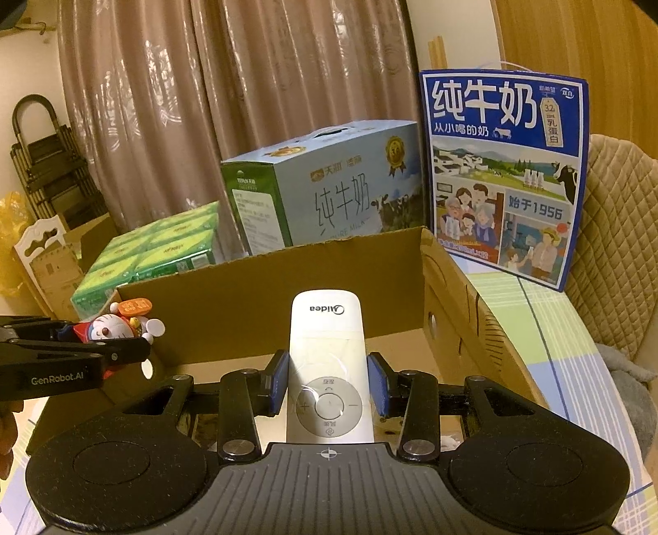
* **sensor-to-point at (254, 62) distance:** 40 inches
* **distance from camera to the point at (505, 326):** 13 inches
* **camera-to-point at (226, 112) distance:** 43 inches
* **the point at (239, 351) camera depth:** 14 inches
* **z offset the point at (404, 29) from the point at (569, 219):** 22 inches
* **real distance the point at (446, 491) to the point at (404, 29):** 52 inches
